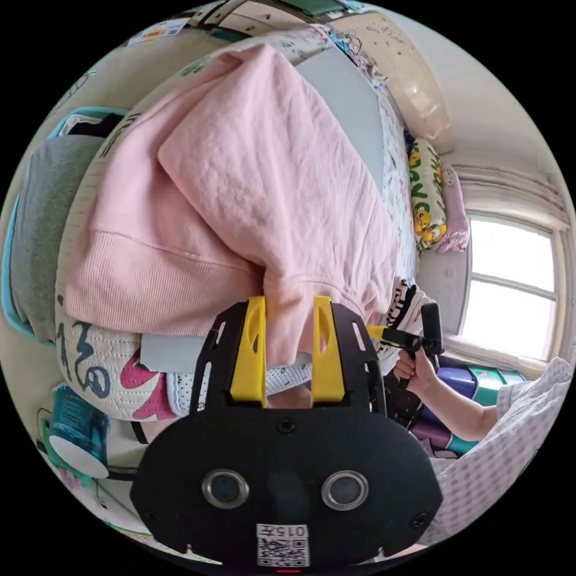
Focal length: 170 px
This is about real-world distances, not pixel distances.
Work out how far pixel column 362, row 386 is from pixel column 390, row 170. 0.925 metres
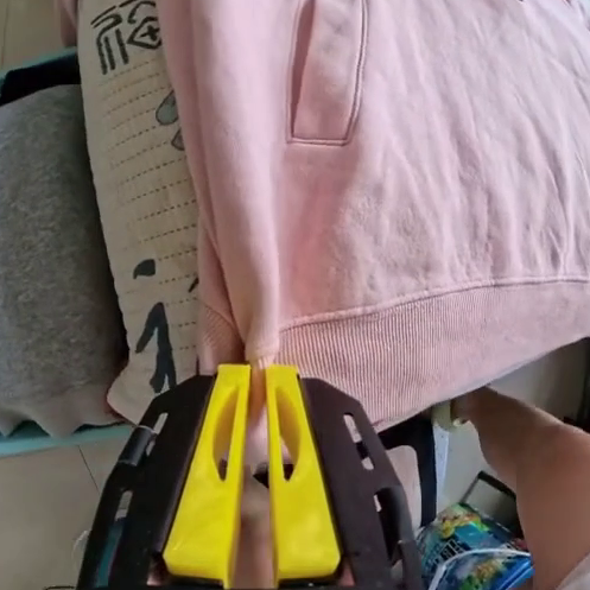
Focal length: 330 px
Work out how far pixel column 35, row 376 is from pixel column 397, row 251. 0.411 metres
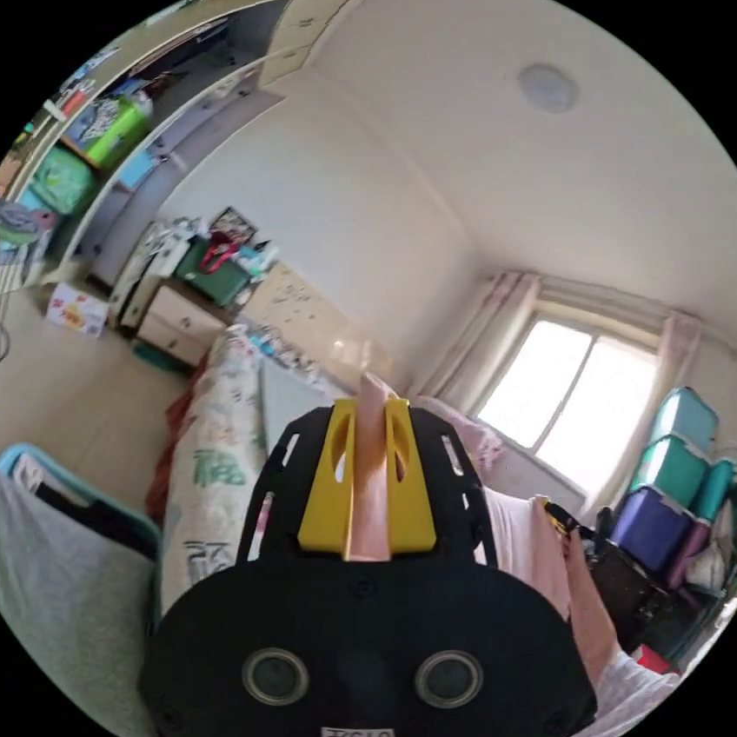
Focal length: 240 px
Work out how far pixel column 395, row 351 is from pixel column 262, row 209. 2.211 metres
